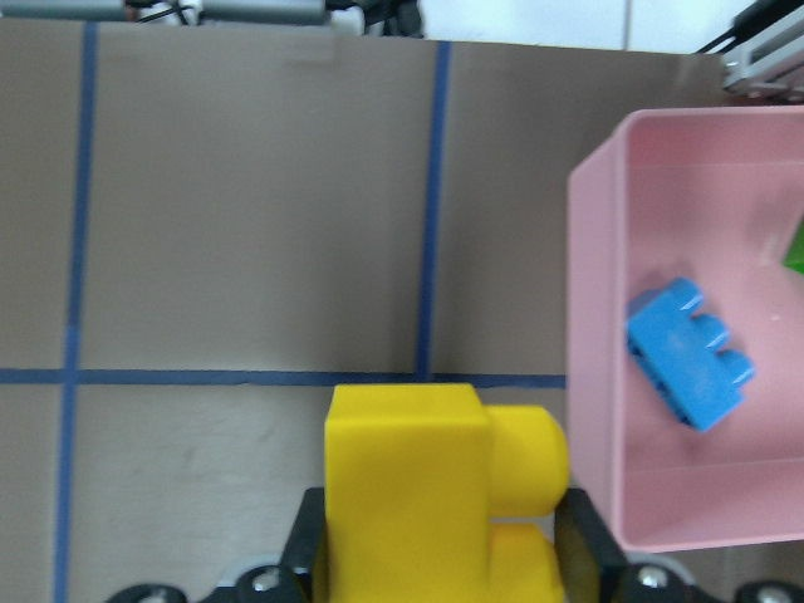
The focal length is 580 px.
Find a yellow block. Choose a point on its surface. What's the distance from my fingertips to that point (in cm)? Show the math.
Where the fingertips would meet: pixel (450, 512), depth ~ 16.0 cm
Yellow block: pixel (422, 459), depth ~ 12.9 cm
Ahead = object depth - fingertip depth = 12.9 - 16.0 = -3.1 cm
Right of the fingertips ~ -0.9 cm
Down from the fingertips ~ -2.3 cm
Total distance = sqrt(ahead**2 + right**2 + down**2) = sqrt((-3.1)**2 + (-0.9)**2 + (-2.3)**2) = 4.0 cm
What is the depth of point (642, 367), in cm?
41.2
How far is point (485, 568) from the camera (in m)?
0.134
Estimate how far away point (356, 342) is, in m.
0.409
